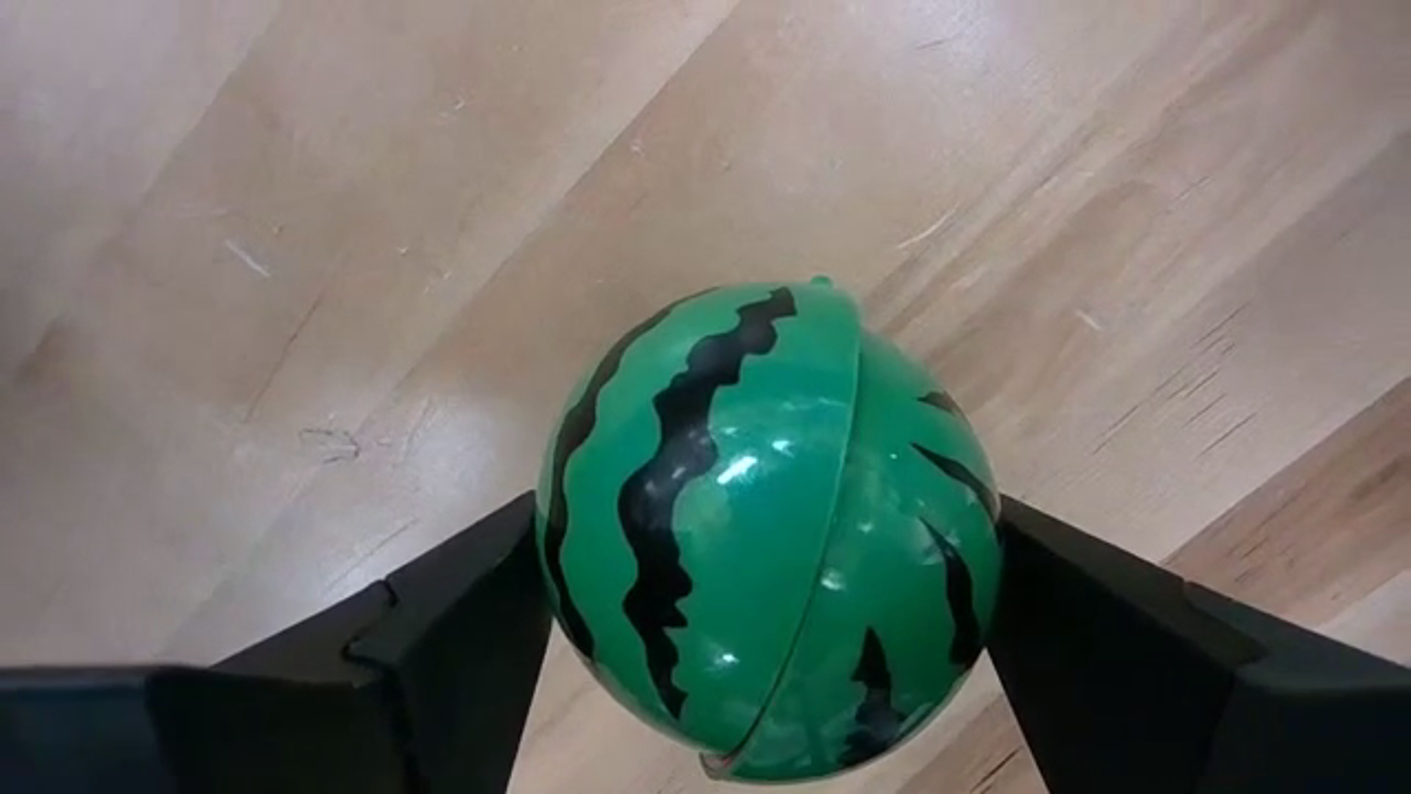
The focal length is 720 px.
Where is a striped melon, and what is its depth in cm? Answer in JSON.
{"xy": [768, 530], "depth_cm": 7.3}
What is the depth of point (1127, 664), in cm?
7.1
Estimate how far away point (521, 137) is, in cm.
10.4
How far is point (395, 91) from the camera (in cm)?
9.9
